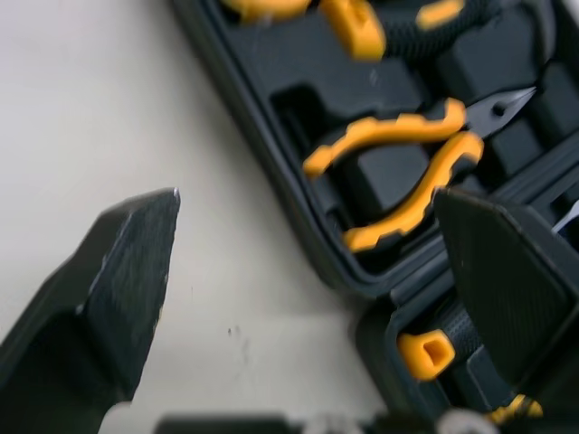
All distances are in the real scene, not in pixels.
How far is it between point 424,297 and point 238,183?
0.299 feet

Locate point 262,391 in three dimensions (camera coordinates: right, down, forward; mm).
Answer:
(-10, 68, 135)

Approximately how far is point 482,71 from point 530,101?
0.04 m

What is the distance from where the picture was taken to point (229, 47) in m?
0.14

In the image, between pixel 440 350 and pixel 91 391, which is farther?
pixel 440 350

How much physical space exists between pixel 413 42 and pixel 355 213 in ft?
0.32

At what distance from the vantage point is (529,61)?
8.24 inches

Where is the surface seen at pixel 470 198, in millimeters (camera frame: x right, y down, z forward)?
(40, -4, 78)

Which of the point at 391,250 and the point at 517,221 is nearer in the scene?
the point at 517,221

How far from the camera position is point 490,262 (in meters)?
0.07

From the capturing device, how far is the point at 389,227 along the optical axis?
143mm

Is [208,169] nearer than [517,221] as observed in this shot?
No

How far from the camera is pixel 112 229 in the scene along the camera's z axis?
0.216 ft

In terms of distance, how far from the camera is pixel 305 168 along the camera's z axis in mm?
139

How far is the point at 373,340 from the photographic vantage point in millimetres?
142

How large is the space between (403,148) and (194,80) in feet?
0.32

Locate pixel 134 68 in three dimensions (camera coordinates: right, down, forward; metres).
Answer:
(-0.066, -0.062, 0.150)

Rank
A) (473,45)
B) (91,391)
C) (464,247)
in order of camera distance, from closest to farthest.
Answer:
(91,391)
(464,247)
(473,45)

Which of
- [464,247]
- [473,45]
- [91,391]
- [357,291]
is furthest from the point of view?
[473,45]

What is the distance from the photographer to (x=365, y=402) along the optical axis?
0.15 m

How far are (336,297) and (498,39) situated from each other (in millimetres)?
178

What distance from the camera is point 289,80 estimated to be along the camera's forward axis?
146 mm
